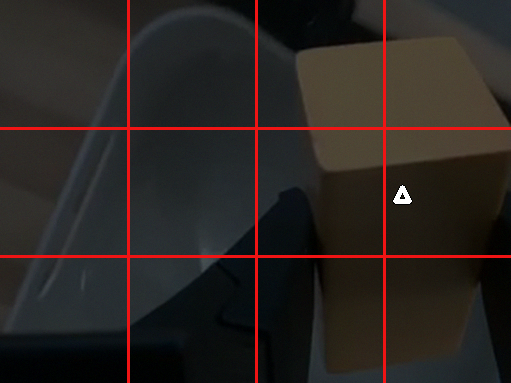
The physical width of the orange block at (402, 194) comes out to 1.1 inches.
